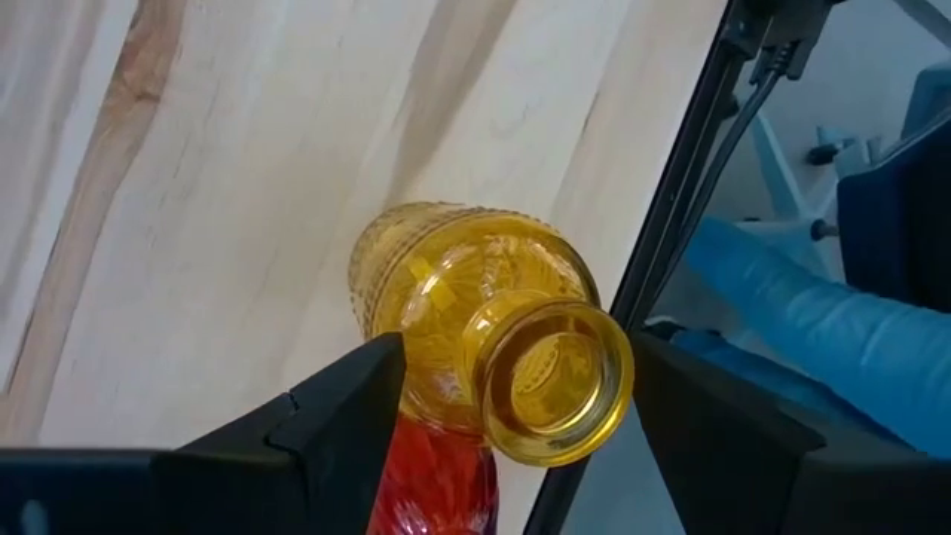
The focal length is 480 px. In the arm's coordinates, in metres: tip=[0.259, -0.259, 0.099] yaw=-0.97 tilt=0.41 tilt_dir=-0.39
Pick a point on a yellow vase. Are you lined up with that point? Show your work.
Yellow vase: pixel (470, 280)
Going straight down, the gripper lands at: (522, 355)
Error right in the picture ≈ -0.008 m
Error up in the picture ≈ 0.016 m
Picture right, in the arm's axes = (cos(yaw), sin(yaw)) = (cos(-0.97), sin(-0.97)) = (0.565, -0.825)
Picture up, in the arm's axes = (-sin(yaw), cos(yaw)) = (0.825, 0.565)
Move = error right × picture right + error up × picture up = -0.008 × (0.565, -0.825) + 0.016 × (0.825, 0.565) = (0.009, 0.016) m
New position = tip + move = (0.259, -0.259) + (0.009, 0.016) = (0.268, -0.243) m
Length of the move = √(0.009² + 0.016²) = 0.018 m
Lined up (within 0.02 m)? 0.018 < 0.02, so yes
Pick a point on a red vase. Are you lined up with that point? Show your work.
Red vase: pixel (437, 495)
Going straight down, the gripper lands at: (522, 355)
Error right in the picture ≈ -0.010 m
Error up in the picture ≈ -0.056 m
Picture right, in the arm's axes = (cos(yaw), sin(yaw)) = (cos(-0.97), sin(-0.97)) = (0.565, -0.825)
Picture up, in the arm's axes = (-sin(yaw), cos(yaw)) = (0.825, 0.565)
Move = error right × picture right + error up × picture up = -0.010 × (0.565, -0.825) + (-0.056) × (0.825, 0.565) = (-0.052, -0.023) m
New position = tip + move = (0.259, -0.259) + (-0.052, -0.023) = (0.207, -0.282) m
Length of the move = √((-0.052)² + (-0.023)²) = 0.057 m
Lined up (within 0.02 m)? 0.057 ≥ 0.02, so no
